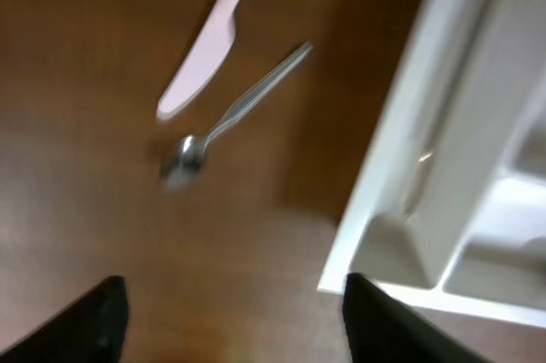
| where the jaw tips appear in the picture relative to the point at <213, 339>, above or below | Above. |
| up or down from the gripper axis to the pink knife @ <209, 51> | Up. |
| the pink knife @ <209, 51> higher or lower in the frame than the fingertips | Higher. |
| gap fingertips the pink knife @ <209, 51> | 19 centimeters. |
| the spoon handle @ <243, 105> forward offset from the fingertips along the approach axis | 18 centimeters. |
